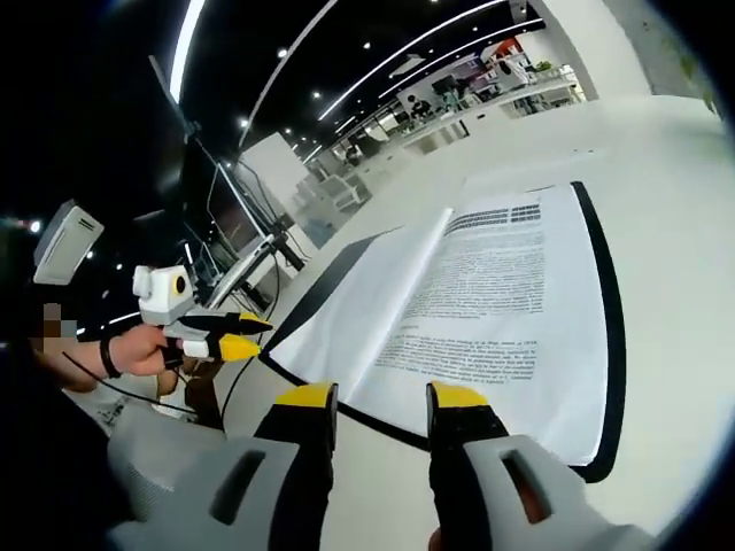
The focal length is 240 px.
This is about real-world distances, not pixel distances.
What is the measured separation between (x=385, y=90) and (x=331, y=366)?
5.80 meters

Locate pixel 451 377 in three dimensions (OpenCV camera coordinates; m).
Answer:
(0.051, 0.065, 0.149)

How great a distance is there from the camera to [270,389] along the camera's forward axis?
28.6 cm

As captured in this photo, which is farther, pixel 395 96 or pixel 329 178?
pixel 395 96

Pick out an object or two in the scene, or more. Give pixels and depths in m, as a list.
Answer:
- printed page (494, 299): 0.177 m

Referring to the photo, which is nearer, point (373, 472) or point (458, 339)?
point (373, 472)

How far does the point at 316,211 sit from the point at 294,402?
408.8cm

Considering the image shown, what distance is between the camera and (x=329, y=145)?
14.778ft

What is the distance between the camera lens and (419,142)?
2550mm

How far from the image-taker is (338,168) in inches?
180.95

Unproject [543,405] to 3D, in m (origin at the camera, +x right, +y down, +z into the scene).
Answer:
(0.087, 0.065, 0.091)

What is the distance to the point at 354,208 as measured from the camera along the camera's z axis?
3.31 m

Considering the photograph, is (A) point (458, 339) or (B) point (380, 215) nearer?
(A) point (458, 339)

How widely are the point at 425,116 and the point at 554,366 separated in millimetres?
5621

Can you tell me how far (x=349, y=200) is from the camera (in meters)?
3.25

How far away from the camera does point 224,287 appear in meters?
0.50

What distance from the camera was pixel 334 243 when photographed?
66.3 centimetres

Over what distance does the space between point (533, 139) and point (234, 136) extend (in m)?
4.56
